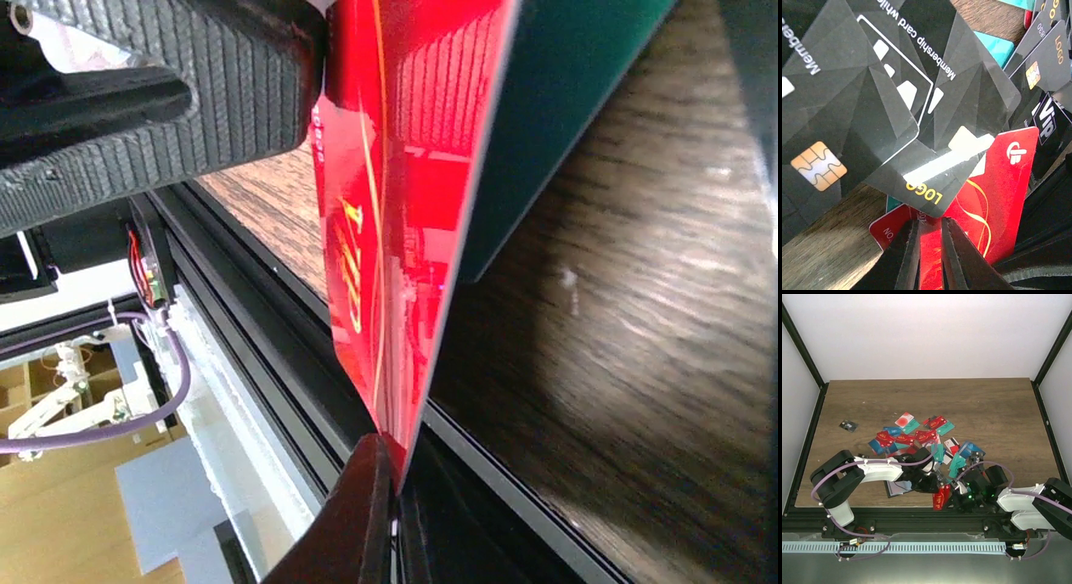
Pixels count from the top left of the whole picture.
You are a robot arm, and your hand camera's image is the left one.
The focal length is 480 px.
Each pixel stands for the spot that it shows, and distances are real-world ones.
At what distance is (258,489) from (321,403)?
0.667 feet

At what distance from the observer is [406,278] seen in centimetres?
6.7

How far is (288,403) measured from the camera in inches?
6.93

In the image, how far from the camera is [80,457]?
374.4 centimetres

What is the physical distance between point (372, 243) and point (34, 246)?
0.355m

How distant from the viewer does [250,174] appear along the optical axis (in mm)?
137

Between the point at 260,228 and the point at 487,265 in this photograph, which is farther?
the point at 260,228

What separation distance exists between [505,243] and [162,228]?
11.53 inches

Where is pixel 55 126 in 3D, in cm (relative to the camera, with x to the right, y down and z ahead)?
(-4.9, -2.4, 6.9)

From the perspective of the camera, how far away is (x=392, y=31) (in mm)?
55

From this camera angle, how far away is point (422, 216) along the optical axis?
0.060m

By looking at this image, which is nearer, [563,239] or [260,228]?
[563,239]

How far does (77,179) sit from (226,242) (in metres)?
0.163

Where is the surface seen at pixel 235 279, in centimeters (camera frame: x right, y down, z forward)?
(-6.7, -0.6, 20.9)

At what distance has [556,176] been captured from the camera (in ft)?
0.169

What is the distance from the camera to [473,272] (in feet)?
0.221

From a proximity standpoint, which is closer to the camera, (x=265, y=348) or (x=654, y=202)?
(x=654, y=202)
